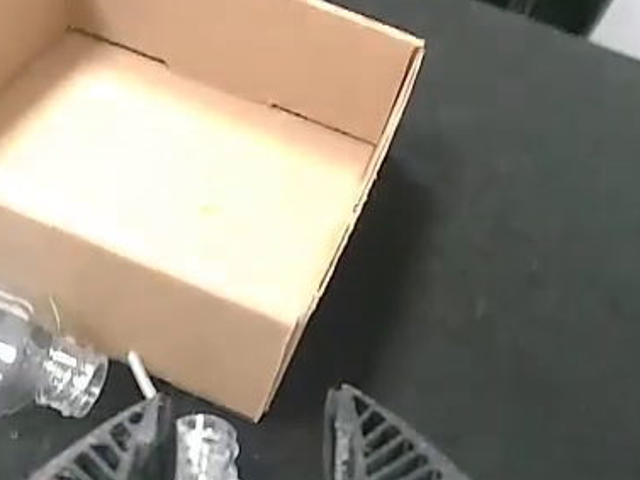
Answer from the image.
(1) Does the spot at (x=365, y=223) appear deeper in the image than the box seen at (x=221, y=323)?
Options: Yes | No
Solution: Yes
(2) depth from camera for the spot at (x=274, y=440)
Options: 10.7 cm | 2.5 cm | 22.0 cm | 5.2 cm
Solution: 22.0 cm
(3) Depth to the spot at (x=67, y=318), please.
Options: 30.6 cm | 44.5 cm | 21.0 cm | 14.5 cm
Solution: 21.0 cm
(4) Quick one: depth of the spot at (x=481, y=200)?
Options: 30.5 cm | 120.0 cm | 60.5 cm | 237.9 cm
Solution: 30.5 cm
